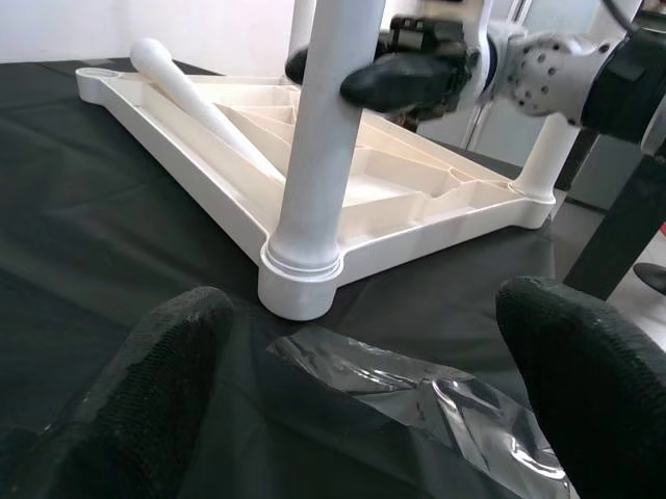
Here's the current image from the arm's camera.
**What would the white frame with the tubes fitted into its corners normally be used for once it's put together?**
Holding items, like a shelf or table

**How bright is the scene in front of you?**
Fairly bright, with a pale, washed-out background

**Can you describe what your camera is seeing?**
A white plastic frame with upright tubes at its corners and one tube lying across it sits on a black covering, with a strip of clear plastic nearby and another robot arm gripping one of the tubes.

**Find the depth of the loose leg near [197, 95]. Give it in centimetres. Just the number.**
46.8

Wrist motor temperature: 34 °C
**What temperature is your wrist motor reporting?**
My wrist motor is reporting 34 °C.

